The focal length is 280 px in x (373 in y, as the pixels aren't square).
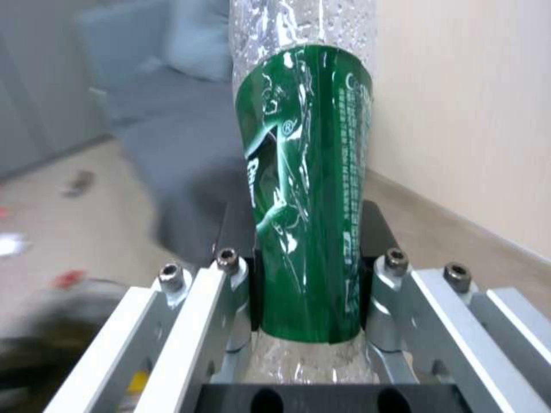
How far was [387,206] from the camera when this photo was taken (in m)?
0.908

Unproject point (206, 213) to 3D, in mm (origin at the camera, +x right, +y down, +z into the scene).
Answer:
(-132, 9, 532)

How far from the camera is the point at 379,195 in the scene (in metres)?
0.958

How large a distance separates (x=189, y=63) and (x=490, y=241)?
1003mm

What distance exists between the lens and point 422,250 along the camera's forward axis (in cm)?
75.3

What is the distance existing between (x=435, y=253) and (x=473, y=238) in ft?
0.337

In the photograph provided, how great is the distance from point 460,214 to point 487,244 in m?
0.107

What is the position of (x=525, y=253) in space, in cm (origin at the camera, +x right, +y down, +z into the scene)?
(59.2, 8.1, 66.6)

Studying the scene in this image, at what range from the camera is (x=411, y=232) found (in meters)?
0.807

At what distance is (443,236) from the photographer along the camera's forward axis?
76.5 cm

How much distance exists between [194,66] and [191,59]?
0.84 inches

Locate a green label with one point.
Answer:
(307, 189)

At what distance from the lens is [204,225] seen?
0.544 meters

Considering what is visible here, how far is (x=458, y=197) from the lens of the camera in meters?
0.799

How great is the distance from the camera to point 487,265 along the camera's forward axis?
2.204ft
